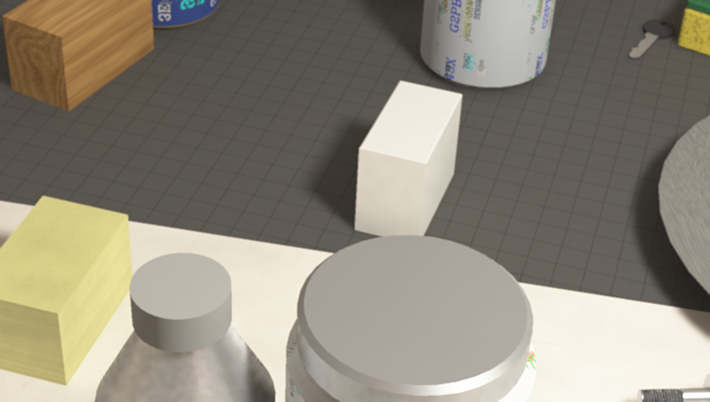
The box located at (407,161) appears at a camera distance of 63.6 cm.
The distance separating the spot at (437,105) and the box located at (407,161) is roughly 4.8 cm.
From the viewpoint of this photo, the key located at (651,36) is 83.1 cm away.
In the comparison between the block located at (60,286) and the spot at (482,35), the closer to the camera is the block located at (60,286).
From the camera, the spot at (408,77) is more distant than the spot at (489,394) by 40.0 cm.
